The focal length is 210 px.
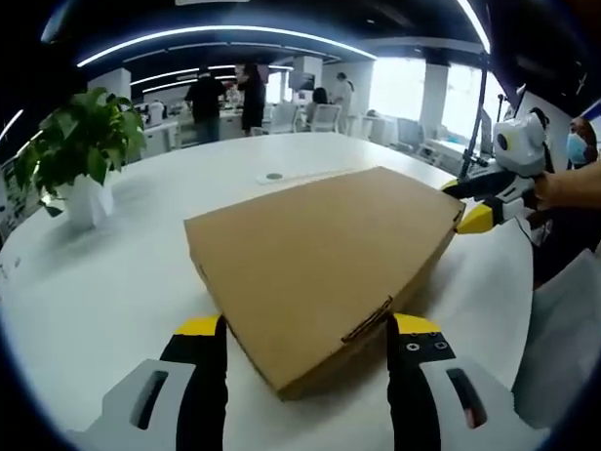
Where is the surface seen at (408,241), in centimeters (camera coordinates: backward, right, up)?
(-14.5, 8.4, -1.2)

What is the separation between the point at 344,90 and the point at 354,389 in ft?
12.61

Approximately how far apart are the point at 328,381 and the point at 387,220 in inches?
5.91

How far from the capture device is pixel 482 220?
15.5 centimetres

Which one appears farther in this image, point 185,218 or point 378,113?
point 378,113

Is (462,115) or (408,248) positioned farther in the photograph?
(462,115)

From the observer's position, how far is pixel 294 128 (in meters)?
2.60

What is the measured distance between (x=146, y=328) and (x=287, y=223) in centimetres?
19.3

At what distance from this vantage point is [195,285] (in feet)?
0.71

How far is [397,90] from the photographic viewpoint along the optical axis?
3991mm

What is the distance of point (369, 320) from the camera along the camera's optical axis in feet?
0.30

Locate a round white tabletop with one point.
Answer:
(105, 287)

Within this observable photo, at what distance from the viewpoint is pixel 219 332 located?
92 millimetres

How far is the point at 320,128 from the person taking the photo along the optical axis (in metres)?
2.94

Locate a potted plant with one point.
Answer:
[81, 150]

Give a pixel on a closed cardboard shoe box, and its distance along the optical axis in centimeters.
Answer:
(320, 263), 12.5 centimeters

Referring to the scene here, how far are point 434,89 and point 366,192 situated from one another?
17.474 feet

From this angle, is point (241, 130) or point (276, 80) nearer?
point (241, 130)

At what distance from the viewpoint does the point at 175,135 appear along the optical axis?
243.9 centimetres

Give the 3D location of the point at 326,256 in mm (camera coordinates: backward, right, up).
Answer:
(-131, 17, -20)
